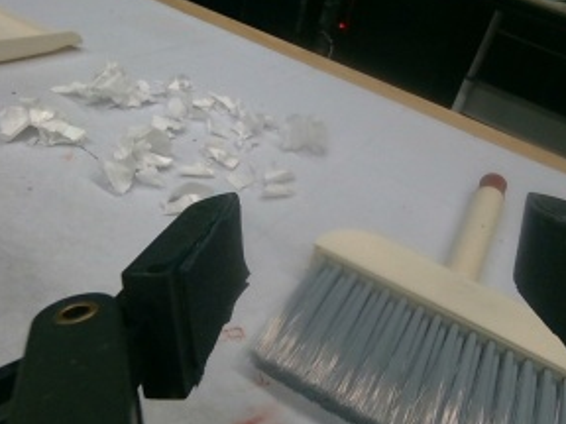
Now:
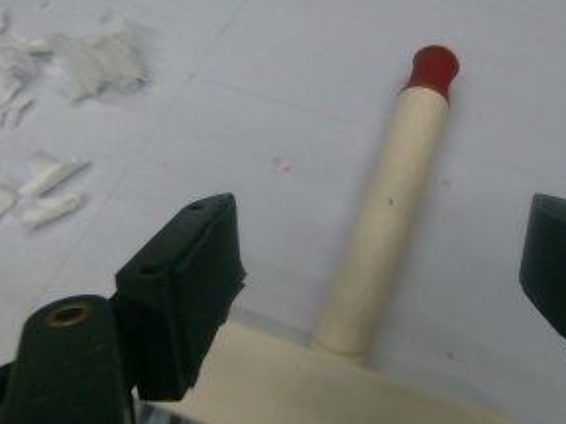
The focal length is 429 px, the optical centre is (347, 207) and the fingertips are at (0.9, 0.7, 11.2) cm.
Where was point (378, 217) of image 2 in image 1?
[474, 234]
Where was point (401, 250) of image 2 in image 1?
[486, 255]
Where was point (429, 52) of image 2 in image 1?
[492, 175]
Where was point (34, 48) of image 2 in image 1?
[266, 120]
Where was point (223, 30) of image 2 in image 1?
[367, 142]
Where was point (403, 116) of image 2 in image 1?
[483, 197]
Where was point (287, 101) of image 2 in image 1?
[407, 182]
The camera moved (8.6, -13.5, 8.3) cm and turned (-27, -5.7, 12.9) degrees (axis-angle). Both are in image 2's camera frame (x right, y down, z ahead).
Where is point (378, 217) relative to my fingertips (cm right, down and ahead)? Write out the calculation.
Same point in image 1: (474, 234)
Lens distortion: small
Without the rotation = (474, 234) rotated by (27, 5.7, -12.9) degrees = (517, -21)
Shift in y = -21 − 217 = -238 px
Pixels from centre = -21 − 207 = -228 px
Depth = (focal length × move down − pixels from centre × move ahead) ÷ shift = (429 × (-13.5) − (-228) × 8.3) ÷ (-238) = (-5791.5 − (-1892.4)) ÷ (-238) = -3899.1 ÷ (-238) = 16.4 cm
Right of the camera = (x − centre x) × depth ÷ focal length = (378 − 347) × 16.4 ÷ 429 = 1.2 cm
Down from the camera = (y − centre y) × depth ÷ focal length = (217 − 207) × 16.4 ÷ 429 = 0.4 cm
From the fingertips = (right, down, depth) − fingertips = (1.2, 0.4, 16.4) − (0.9, 0.7, 11.2) = (0.3, -0.3, 5.2) cm
Between the fingers? no
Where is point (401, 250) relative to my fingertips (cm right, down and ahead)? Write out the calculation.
Same point in image 1: (486, 255)
Lens distortion: small
Without the rotation = (486, 255) rotated by (27, 5.7, -12.9) degrees = (532, 2)
Shift in y = 2 − 250 = -248 px
Pixels from centre = 2 − 207 = -205 px
Depth = (focal length × move down − pixels from centre × move ahead) ÷ shift = (429 × (-13.5) − (-205) × 8.3) ÷ (-248) = (-5791.5 − (-1701.5)) ÷ (-248) = -4090 ÷ (-248) = 16.5 cm
Right of the camera = (x − centre x) × depth ÷ focal length = (401 − 347) × 16.5 ÷ 429 = 2.1 cm
Down from the camera = (y − centre y) × depth ÷ focal length = (250 − 207) × 16.5 ÷ 429 = 1.7 cm
From the fingertips = (right, down, depth) − fingertips = (2.1, 1.7, 16.5) − (0.9, 0.7, 11.2) = (1.2, 1.0, 5.3) cm
Between the fingers? no
